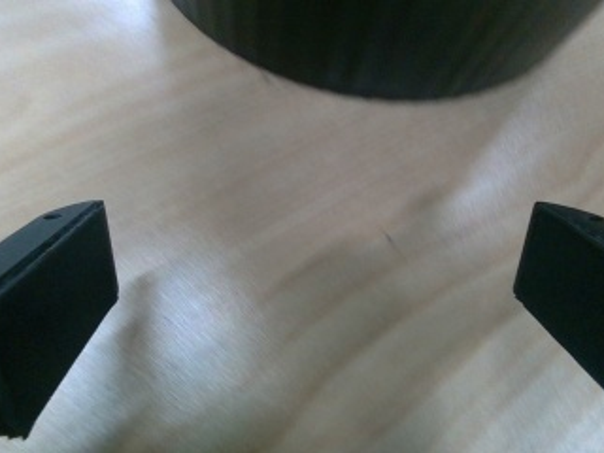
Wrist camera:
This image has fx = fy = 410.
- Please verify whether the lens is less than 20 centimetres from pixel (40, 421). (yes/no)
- yes
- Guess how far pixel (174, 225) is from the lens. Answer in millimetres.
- 119 millimetres
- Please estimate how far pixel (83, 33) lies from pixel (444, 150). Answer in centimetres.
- 13 centimetres
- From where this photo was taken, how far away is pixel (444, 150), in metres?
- 0.14 metres
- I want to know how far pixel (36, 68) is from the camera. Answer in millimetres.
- 135 millimetres
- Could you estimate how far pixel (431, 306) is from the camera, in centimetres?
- 12 centimetres
